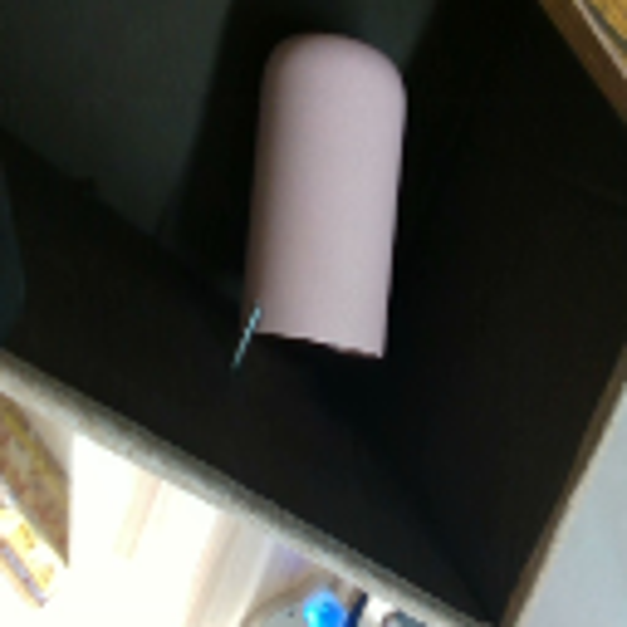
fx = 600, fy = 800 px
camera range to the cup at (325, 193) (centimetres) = 28
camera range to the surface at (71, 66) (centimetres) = 32
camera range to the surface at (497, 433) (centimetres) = 29
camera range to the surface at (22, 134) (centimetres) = 32
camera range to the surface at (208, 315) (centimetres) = 31
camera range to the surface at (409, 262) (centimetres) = 37
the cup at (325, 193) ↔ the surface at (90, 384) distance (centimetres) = 13
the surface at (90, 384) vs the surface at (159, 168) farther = surface at (159, 168)
